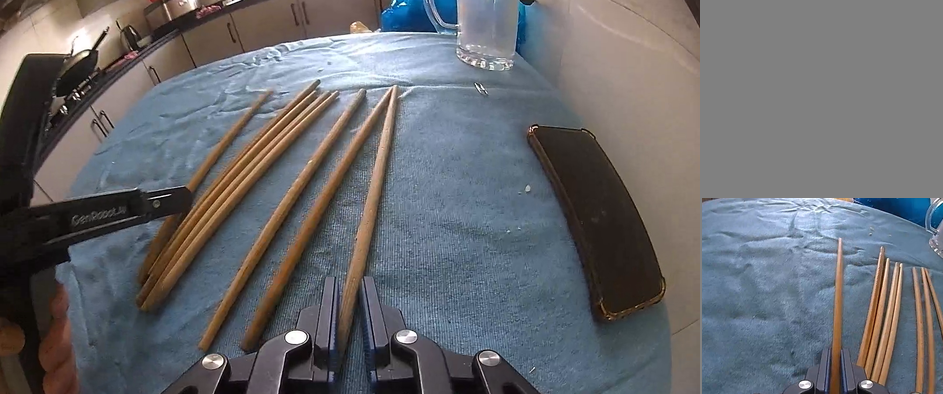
[INFO] depth to the point at (805, 295): 0.156 meters
[INFO] camera range to the blue towel located at (733, 294): 0.143 meters
[INFO] the point at (868, 225) camera range: 0.276 meters
[INFO] the point at (916, 264) depth (from camera): 0.233 meters
[INFO] Euclidean the blue towel located at (733, 294)–the point at (868, 225): 0.255 meters
[INFO] the point at (868, 311) camera range: 0.154 meters
